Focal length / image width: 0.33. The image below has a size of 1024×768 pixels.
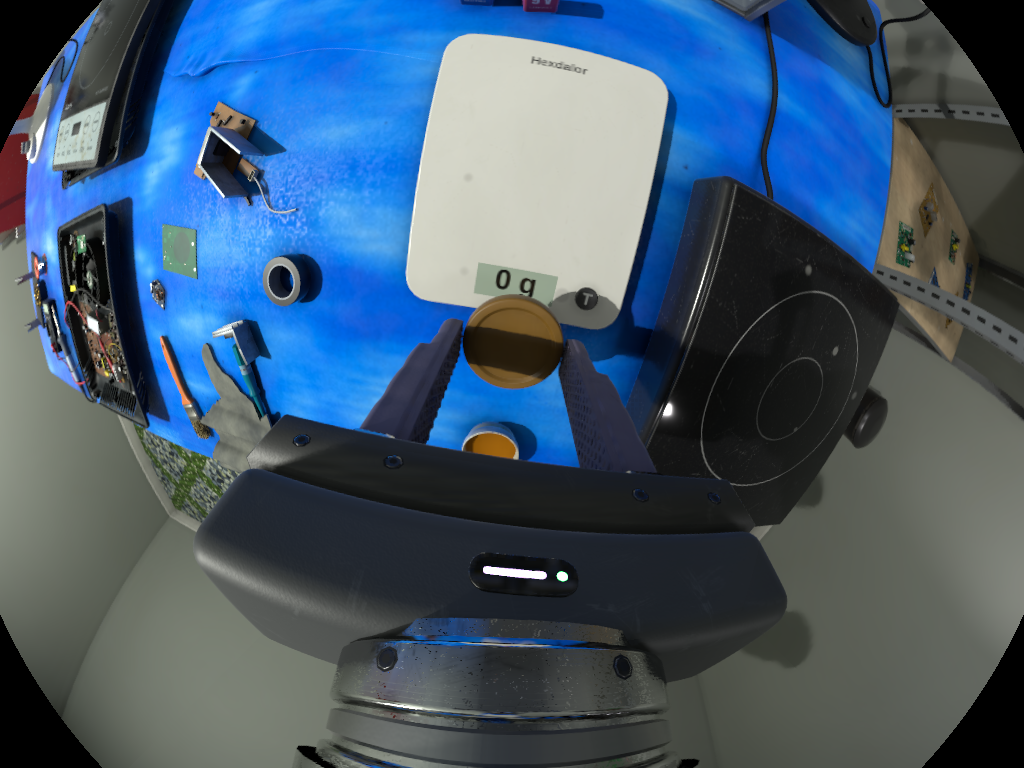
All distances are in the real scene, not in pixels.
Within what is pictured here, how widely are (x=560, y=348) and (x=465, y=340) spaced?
0.056 meters

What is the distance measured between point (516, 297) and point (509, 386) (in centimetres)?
5.8

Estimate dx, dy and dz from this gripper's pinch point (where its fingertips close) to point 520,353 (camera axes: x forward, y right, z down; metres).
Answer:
(-0.005, 0.005, 0.004)

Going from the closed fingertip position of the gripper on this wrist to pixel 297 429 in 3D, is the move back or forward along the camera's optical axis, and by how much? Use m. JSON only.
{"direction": "back", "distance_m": 0.135}

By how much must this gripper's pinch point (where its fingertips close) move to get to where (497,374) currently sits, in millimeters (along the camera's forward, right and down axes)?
(4, -9, 17)

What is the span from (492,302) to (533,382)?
2.26 inches

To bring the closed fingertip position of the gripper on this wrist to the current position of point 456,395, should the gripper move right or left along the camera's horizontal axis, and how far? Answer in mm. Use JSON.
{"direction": "left", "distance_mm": 52}

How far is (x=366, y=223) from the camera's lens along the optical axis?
0.777 ft

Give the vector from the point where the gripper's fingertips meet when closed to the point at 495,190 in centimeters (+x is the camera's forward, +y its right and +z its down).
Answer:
(0.5, -1.2, -11.4)

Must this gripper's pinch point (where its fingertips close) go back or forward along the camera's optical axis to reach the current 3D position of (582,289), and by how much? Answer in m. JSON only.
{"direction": "forward", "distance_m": 0.037}

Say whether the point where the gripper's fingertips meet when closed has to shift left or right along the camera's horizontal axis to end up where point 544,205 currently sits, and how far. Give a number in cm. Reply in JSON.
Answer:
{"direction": "right", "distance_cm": 2.3}

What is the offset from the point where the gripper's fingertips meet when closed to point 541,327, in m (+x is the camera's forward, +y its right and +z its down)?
(-0.014, 0.017, -0.010)

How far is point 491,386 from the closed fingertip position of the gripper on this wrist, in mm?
104

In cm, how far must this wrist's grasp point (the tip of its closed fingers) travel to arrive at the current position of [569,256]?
8.7

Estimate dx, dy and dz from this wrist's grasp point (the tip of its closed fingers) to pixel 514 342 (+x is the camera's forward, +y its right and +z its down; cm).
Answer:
(-0.8, 0.1, -0.2)

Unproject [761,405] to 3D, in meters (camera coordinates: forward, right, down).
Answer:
(0.239, 0.218, 0.019)

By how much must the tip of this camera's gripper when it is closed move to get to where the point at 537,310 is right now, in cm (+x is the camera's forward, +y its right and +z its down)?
(-2.2, 1.4, -1.8)

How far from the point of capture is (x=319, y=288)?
261mm

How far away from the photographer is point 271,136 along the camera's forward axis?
0.190m

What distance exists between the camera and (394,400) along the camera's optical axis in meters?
0.111
